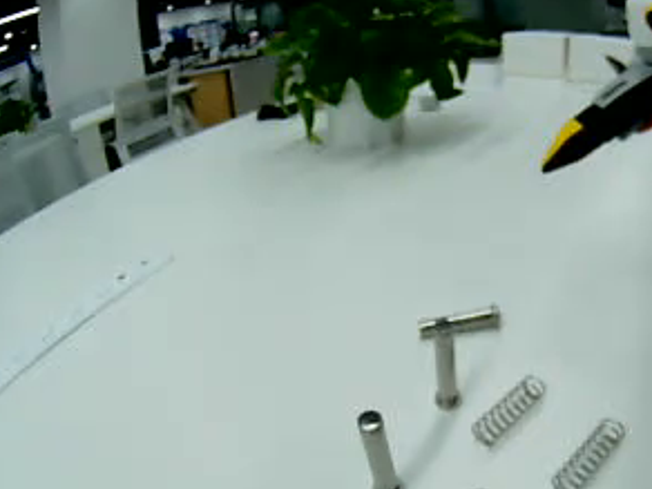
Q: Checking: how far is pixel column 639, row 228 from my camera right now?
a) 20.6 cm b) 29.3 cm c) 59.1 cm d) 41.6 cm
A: d) 41.6 cm
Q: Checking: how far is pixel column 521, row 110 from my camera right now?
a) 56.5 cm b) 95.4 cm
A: b) 95.4 cm
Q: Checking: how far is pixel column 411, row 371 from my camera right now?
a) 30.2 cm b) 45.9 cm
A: a) 30.2 cm
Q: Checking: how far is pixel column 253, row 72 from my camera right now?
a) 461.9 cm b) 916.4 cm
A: a) 461.9 cm
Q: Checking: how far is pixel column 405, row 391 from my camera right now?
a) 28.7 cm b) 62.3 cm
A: a) 28.7 cm
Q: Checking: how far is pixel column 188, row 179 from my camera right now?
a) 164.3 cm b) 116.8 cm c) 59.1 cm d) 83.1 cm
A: d) 83.1 cm
